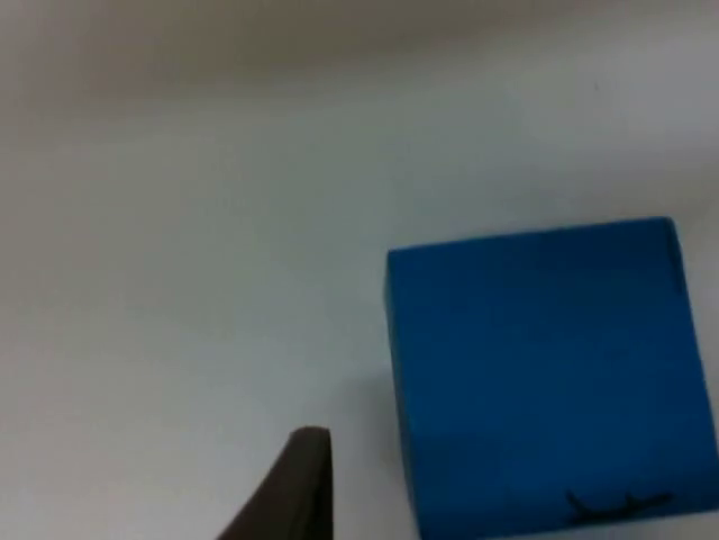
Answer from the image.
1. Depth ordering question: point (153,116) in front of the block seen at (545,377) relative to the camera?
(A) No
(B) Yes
A
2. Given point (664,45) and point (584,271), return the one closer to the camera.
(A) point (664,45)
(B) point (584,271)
B
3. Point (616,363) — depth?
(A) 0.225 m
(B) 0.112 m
B
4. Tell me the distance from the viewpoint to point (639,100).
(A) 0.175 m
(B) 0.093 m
A
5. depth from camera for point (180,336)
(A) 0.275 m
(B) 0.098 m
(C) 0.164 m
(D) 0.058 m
C
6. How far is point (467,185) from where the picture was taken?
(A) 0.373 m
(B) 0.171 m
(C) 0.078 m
B
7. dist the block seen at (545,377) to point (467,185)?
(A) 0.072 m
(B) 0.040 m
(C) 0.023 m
A
